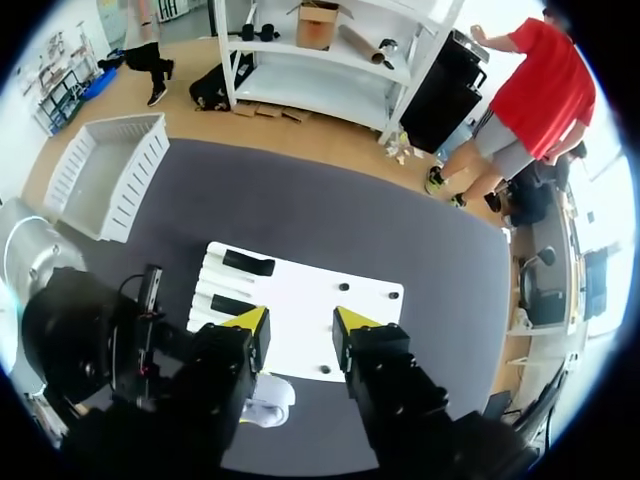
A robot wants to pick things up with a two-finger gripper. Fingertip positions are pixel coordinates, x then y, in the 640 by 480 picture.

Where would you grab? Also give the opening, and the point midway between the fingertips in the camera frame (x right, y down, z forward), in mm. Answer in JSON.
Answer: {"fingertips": [[246, 280], [254, 250]], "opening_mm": 42, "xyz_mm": [-75, 43, 271]}

